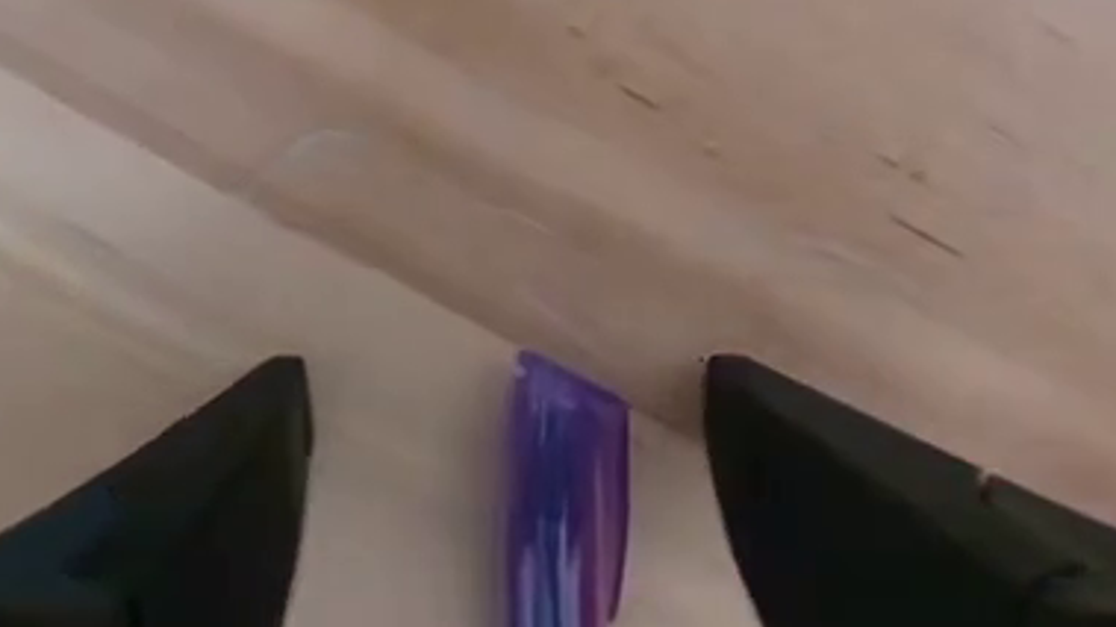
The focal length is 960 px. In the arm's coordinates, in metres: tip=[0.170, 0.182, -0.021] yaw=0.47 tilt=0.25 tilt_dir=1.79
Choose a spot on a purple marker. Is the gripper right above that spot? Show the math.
Purple marker: pixel (566, 560)
Where the gripper would land: (516, 406)
Offset right in the image ≈ 0.005 m
Offset up in the image ≈ -0.018 m
Image right, in the arm's axes = (cos(yaw), sin(yaw)) = (cos(0.47), sin(0.47)) = (0.892, 0.453)
Image up, in the arm's axes = (-sin(yaw), cos(yaw)) = (-0.453, 0.892)
Move = offset right × image right + offset up × image up = 0.005 × (0.892, 0.453) + (-0.018) × (-0.453, 0.892) = (0.013, -0.014) m
New position = tip + move = (0.170, 0.182) + (0.013, -0.014) = (0.183, 0.168) m
Distance to move = √(0.013² + (-0.014)²) = 0.019 m
Lined up (within 0.02 m)? 0.019 < 0.02, so yes
